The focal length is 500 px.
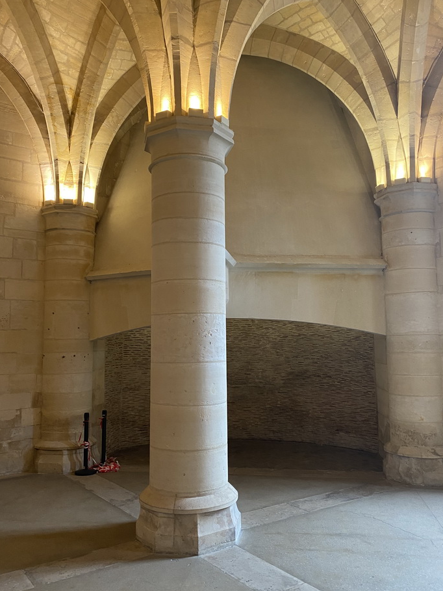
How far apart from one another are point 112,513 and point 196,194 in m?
4.06

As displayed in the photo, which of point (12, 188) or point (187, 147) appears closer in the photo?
point (187, 147)

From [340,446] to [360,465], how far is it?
5.37 feet

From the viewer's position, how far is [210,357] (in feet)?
17.1

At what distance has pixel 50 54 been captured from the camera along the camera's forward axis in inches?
306

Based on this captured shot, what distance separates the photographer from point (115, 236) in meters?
8.65

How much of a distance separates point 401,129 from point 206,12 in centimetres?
376

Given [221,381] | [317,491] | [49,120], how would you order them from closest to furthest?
1. [221,381]
2. [317,491]
3. [49,120]

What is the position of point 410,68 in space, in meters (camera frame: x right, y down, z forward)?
(2.79, -3.34, 7.27)

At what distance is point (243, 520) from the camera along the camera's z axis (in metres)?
5.83

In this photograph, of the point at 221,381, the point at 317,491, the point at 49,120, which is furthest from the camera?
the point at 49,120

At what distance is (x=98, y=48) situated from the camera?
785 cm

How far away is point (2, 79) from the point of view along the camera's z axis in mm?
8360

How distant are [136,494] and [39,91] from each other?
21.2 feet

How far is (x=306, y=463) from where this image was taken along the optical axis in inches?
345

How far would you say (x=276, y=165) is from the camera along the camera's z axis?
8076 millimetres

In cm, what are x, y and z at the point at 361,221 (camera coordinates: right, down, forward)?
(230, -122, 811)

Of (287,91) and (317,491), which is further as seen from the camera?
(287,91)

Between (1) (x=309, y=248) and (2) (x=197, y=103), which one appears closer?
(2) (x=197, y=103)

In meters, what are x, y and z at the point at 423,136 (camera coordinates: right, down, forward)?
(3.14, -2.46, 7.65)

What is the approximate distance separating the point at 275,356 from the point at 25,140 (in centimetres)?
658

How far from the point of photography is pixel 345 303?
25.5 feet

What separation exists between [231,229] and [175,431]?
3.53 meters
